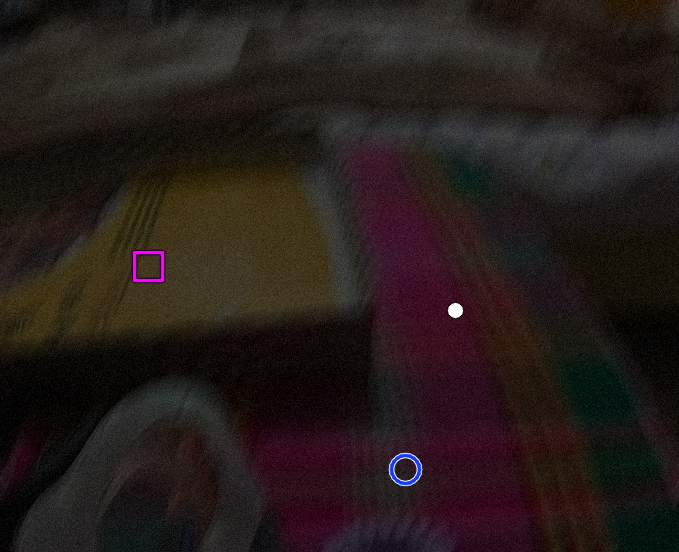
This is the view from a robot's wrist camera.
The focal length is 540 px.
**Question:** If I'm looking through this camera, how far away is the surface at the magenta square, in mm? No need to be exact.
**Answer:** 289 millimetres

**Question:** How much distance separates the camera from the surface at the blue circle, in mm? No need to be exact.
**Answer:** 184 millimetres

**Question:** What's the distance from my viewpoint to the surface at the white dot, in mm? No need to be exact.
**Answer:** 260 millimetres

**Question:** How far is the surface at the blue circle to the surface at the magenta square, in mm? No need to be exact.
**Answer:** 183 millimetres

